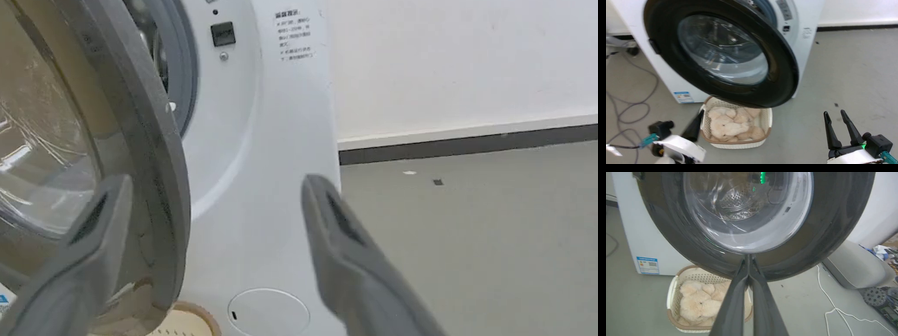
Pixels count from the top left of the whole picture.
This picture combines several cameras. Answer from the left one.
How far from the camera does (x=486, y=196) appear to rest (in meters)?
0.93

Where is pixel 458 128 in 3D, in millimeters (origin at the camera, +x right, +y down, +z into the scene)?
(340, -86, 1009)

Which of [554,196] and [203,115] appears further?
[554,196]

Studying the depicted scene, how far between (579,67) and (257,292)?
2.617 feet

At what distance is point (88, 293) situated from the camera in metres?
0.07

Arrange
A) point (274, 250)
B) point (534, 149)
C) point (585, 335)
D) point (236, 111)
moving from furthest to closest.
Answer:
point (534, 149) > point (585, 335) > point (274, 250) > point (236, 111)

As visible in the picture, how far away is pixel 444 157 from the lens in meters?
1.07

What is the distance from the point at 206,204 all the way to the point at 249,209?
5.3 centimetres

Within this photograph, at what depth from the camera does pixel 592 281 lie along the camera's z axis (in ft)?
2.40

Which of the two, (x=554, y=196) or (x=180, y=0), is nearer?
(x=180, y=0)

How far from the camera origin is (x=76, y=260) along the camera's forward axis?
0.07 m

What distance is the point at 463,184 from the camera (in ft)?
3.19

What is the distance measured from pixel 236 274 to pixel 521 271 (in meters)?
0.48

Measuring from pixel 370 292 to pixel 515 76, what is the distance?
38.89 inches

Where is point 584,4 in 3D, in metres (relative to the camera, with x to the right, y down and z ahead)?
(0.523, -0.304, 0.885)

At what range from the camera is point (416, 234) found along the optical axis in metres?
0.85

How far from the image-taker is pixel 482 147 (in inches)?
40.70

